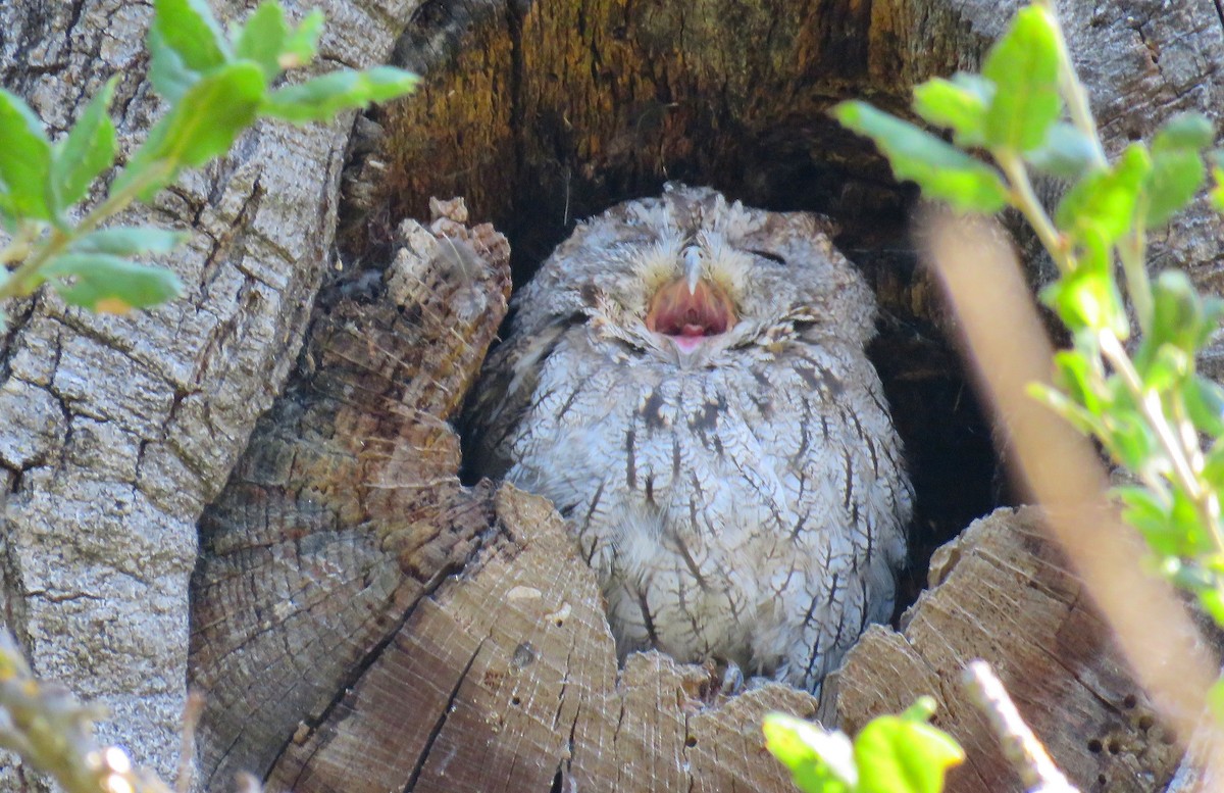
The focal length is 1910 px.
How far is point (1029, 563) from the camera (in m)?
0.380
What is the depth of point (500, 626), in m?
0.389
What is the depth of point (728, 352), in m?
0.483
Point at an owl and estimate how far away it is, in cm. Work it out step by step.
Position in the image: (706, 431)
Edge pixels: (604, 214), (820, 681)
Apparent size = √((820 − 604)² + (681 − 214)²) = 515 px
Real size ≈ 12.5 cm
Distance = focal length × real size / apparent size = 1910 × 12.5 / 515 = 46.4 cm
